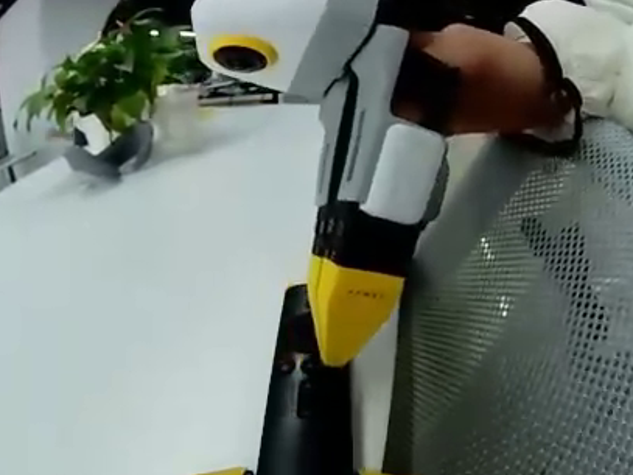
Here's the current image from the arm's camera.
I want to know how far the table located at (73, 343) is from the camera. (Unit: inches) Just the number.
6.7
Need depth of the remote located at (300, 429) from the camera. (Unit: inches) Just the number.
4.4
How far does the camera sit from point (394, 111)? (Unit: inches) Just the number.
3.8
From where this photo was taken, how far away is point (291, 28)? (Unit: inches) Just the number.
4.0
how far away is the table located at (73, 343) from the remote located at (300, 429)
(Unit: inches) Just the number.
6.7
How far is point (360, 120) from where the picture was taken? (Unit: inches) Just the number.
4.2
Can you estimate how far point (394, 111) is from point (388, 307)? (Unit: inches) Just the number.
2.7
